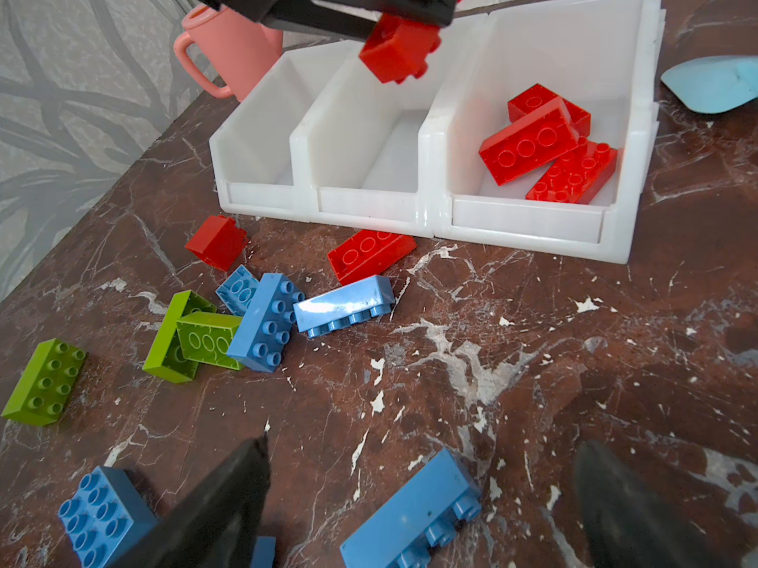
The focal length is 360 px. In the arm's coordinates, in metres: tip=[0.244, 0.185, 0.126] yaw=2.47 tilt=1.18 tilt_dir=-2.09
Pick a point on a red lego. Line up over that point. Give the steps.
Red lego: at (370, 251)
Going straight down, the gripper lands at: (494, 508)
Error right in the image ≈ -0.069 m
Error up in the image ≈ 0.154 m
Image right, in the arm's axes = (cos(yaw), sin(yaw)) = (cos(2.47), sin(2.47)) = (-0.783, 0.622)
Image up, in the arm's axes = (-sin(yaw), cos(yaw)) = (-0.622, -0.783)
Move = error right × image right + error up × image up = -0.069 × (-0.783, 0.622) + 0.154 × (-0.622, -0.783) = (-0.042, -0.164) m
Goal = tip + move = (0.244, 0.185) + (-0.042, -0.164) = (0.202, 0.021) m
Distance to move = √((-0.042)² + (-0.164)²) = 0.169 m
Lined up before the move (within 0.02 m)? 0.169 ≥ 0.02, so no
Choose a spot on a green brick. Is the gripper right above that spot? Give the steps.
Green brick: at (36, 404)
Going straight down, the gripper lands at: (494, 508)
Error right in the image ≈ -0.376 m
Error up in the image ≈ 0.081 m
Image right, in the arm's axes = (cos(yaw), sin(yaw)) = (cos(2.47), sin(2.47)) = (-0.783, 0.622)
Image up, in the arm's axes = (-sin(yaw), cos(yaw)) = (-0.622, -0.783)
Move = error right × image right + error up × image up = -0.376 × (-0.783, 0.622) + 0.081 × (-0.622, -0.783) = (0.244, -0.297) m
Goal = tip + move = (0.244, 0.185) + (0.244, -0.297) = (0.488, -0.112) m
Distance to move = √(0.244² + (-0.297)²) = 0.384 m
Lined up (within 0.02 m)? 0.384 ≥ 0.02, so no
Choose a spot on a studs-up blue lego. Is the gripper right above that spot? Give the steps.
Studs-up blue lego: at (107, 518)
Going straight down, the gripper lands at: (494, 508)
Error right in the image ≈ -0.240 m
Error up in the image ≈ 0.002 m
Image right, in the arm's axes = (cos(yaw), sin(yaw)) = (cos(2.47), sin(2.47)) = (-0.783, 0.622)
Image up, in the arm's axes = (-sin(yaw), cos(yaw)) = (-0.622, -0.783)
Move = error right × image right + error up × image up = -0.240 × (-0.783, 0.622) + 0.002 × (-0.622, -0.783) = (0.187, -0.151) m
Goal = tip + move = (0.244, 0.185) + (0.187, -0.151) = (0.431, 0.034) m
Distance to move = √(0.187² + (-0.151)²) = 0.240 m
Lined up (within 0.02 m)? 0.240 ≥ 0.02, so no
